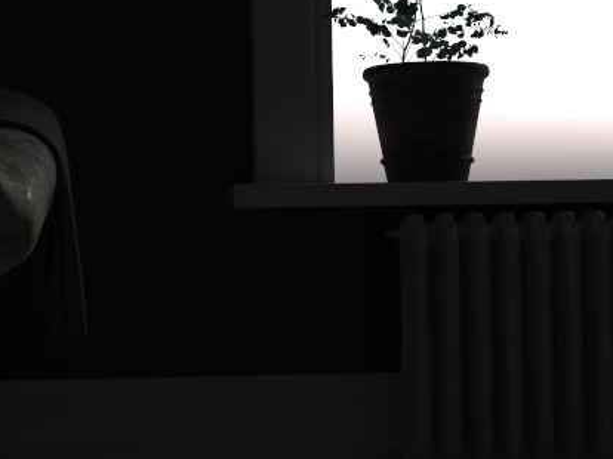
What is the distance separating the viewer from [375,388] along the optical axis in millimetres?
4086

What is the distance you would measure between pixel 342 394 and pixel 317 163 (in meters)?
0.72

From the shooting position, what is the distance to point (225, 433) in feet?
13.2

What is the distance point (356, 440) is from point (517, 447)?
54 centimetres

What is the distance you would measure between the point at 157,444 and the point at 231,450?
8.9 inches

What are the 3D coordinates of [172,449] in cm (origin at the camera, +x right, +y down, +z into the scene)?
(-41, 67, 400)

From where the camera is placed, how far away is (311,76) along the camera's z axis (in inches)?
155

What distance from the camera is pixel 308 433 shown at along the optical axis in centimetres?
406

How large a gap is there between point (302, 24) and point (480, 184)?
709 mm

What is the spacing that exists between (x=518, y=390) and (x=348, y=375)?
57cm

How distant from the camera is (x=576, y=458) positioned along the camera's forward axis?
3795mm

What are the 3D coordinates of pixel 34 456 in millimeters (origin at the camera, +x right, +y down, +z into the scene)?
(-824, 690, 3950)

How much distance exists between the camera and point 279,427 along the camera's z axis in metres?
4.05

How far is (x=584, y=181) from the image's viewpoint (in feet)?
12.7

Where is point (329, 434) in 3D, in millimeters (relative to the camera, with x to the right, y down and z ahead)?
(68, 630, 4072)

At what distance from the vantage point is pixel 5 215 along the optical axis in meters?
2.30

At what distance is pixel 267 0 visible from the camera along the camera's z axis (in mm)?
3910
